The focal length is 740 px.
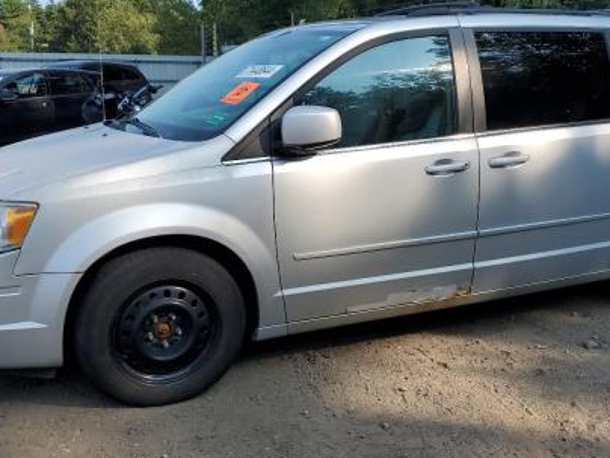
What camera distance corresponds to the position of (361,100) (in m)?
3.76

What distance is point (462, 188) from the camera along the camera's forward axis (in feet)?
12.8

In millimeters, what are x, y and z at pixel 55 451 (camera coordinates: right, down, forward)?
(-1047, 930, 3153)

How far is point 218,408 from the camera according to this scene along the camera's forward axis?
349 cm

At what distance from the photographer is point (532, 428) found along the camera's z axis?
3285 mm

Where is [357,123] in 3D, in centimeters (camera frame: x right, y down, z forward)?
(26, -54, 373)

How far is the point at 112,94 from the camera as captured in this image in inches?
500

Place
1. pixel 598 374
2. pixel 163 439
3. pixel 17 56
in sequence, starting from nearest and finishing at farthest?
pixel 163 439
pixel 598 374
pixel 17 56

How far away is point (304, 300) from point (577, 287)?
2.44 m

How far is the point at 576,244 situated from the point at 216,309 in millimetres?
2186

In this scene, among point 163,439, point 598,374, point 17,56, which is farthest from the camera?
point 17,56

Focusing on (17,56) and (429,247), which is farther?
(17,56)

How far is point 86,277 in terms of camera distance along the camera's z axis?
3.33m

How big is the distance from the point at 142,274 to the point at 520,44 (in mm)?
2467

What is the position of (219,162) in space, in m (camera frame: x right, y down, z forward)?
(-0.40, -0.31, 3.46)

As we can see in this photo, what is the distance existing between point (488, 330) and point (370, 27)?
1.92 metres

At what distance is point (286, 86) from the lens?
3619 mm

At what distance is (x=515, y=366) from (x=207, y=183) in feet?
6.24

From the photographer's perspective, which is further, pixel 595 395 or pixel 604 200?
pixel 604 200

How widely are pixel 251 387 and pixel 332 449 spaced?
27.1 inches

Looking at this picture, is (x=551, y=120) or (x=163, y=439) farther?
(x=551, y=120)

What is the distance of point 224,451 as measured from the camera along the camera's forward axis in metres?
3.14

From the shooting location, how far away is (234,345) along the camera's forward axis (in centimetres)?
361
